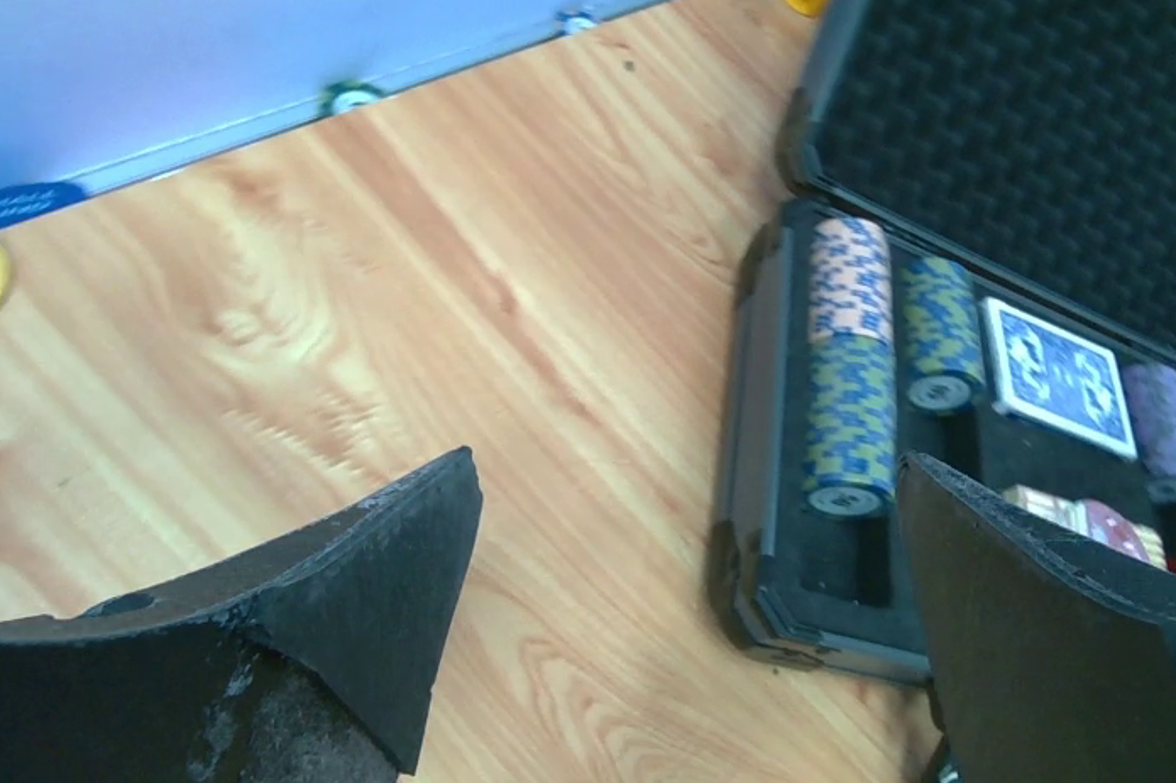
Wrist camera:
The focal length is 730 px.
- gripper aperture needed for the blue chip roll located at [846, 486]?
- 3.5 centimeters.
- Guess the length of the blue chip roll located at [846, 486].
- 7.3 centimeters.
